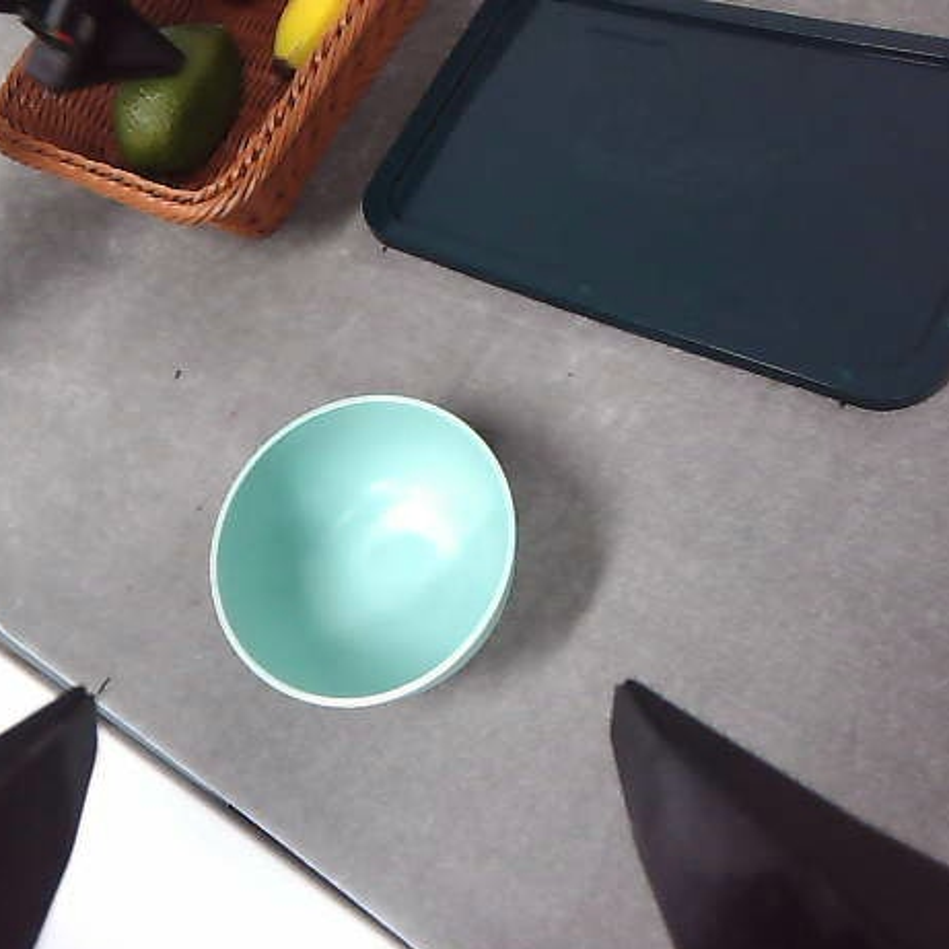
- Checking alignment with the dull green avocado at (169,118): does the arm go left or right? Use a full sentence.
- Relative to the gripper, the dull green avocado at (169,118) is on the left.
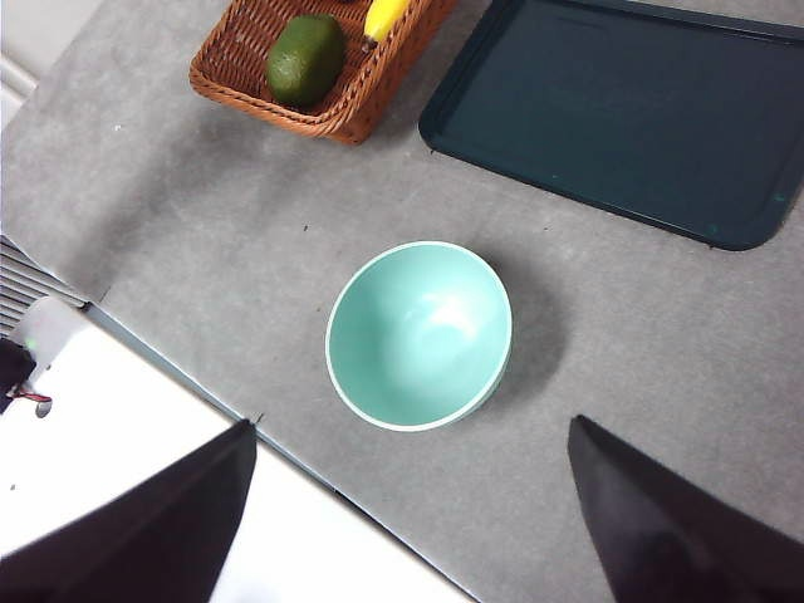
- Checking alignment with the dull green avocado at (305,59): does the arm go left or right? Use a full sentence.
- Relative to the gripper, the dull green avocado at (305,59) is on the left.
